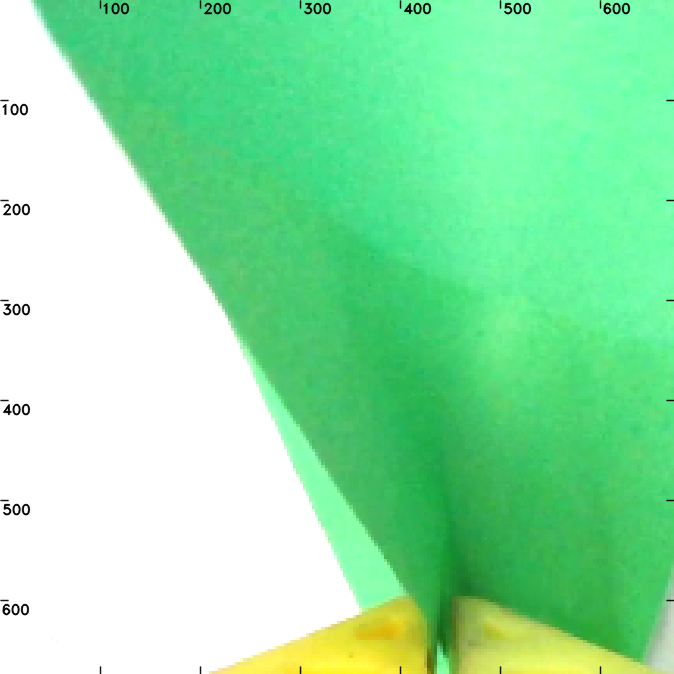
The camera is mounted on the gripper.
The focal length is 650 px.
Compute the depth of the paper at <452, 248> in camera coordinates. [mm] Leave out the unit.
94

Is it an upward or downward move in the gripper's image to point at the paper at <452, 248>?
up

